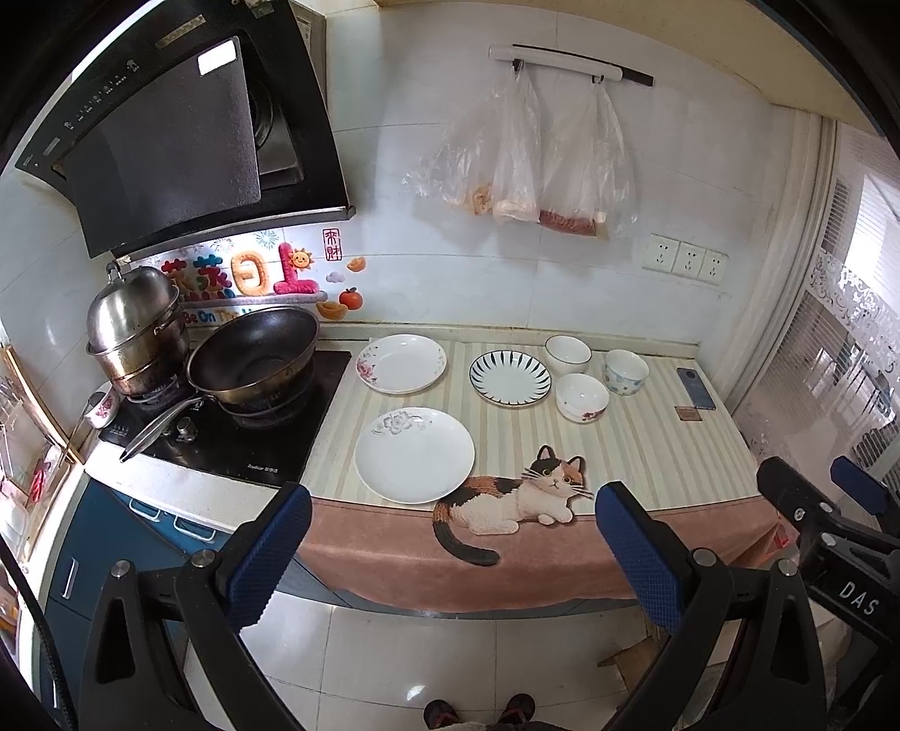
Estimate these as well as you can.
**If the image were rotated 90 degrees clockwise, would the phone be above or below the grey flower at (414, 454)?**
below

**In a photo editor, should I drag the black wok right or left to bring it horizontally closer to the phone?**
right

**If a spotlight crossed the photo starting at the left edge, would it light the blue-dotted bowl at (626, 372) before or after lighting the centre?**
after

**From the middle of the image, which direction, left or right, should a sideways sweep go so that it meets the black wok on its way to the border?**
left

